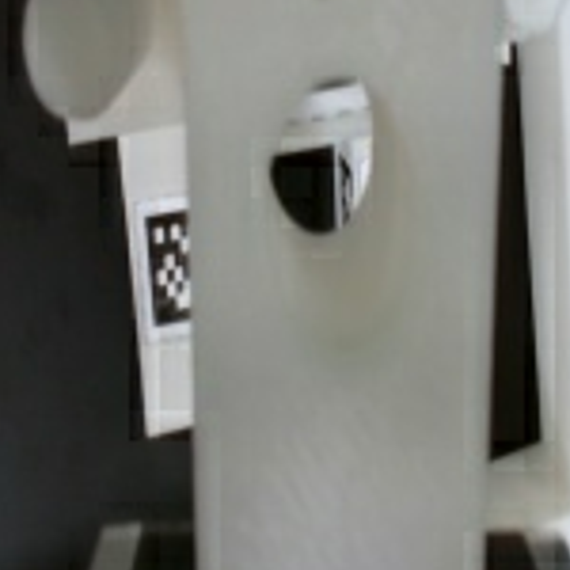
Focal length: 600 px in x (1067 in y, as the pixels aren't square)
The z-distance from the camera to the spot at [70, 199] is 20.6 cm.
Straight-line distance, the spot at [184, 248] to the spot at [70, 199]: 4.9 cm.
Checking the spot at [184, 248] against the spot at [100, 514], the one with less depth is the spot at [184, 248].
